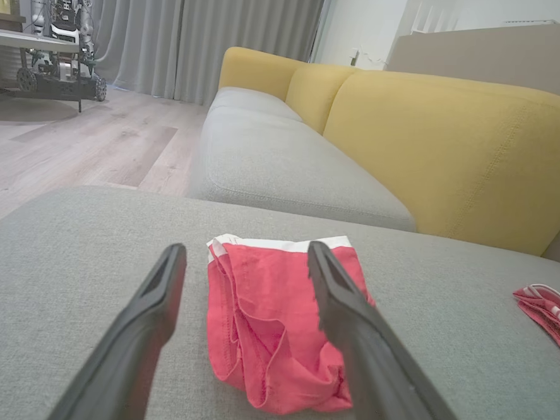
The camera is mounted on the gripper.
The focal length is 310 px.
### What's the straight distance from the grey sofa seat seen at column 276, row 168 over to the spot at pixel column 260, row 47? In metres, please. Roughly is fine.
3.22 m

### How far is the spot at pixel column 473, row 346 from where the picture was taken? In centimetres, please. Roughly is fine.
33 cm

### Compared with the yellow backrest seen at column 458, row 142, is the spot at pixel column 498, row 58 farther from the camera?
yes

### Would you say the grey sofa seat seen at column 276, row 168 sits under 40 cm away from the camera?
no

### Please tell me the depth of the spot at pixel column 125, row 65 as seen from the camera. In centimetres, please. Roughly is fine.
336 cm

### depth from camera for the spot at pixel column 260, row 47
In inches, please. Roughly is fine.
138 in

